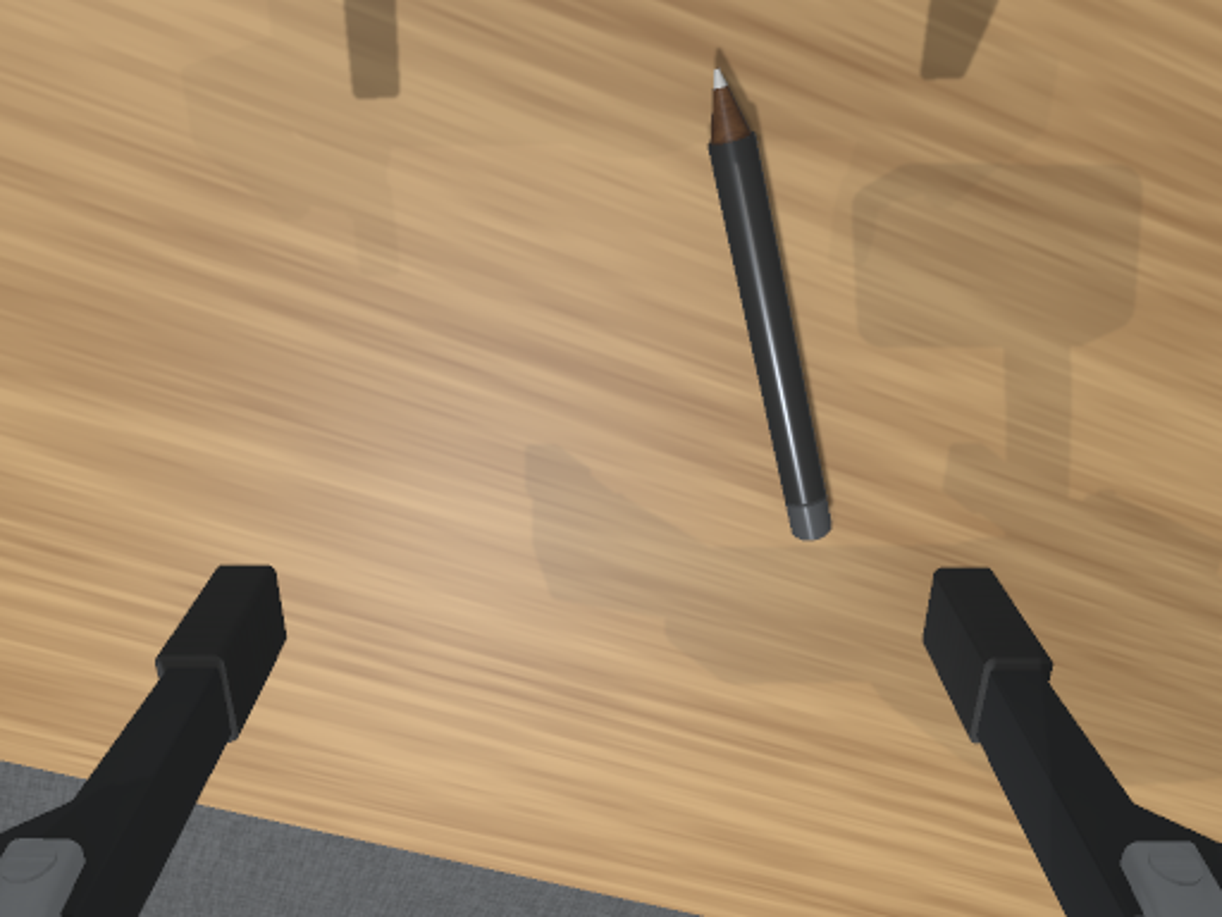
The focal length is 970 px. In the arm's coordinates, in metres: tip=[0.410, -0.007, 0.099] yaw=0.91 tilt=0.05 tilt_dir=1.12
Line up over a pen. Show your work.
Pen: pixel (767, 314)
Going straight down, the gripper lands at: (583, 362)
Error right in the picture ≈ 0.043 m
Error up in the picture ≈ 0.015 m
Picture right, in the arm's axes = (cos(yaw), sin(yaw)) = (cos(0.91), sin(0.91)) = (0.614, 0.790)
Picture up, in the arm's axes = (-sin(yaw), cos(yaw)) = (-0.790, 0.614)
Move = error right × picture right + error up × picture up = 0.043 × (0.614, 0.790) + 0.015 × (-0.790, 0.614) = (0.015, 0.043) m
Target = tip + move = (0.410, -0.007) + (0.015, 0.043) = (0.425, 0.036) m
Length of the move = √(0.015² + 0.043²) = 0.046 m
Lined up to begin with (within 0.02 m)? 0.046 ≥ 0.02, so no
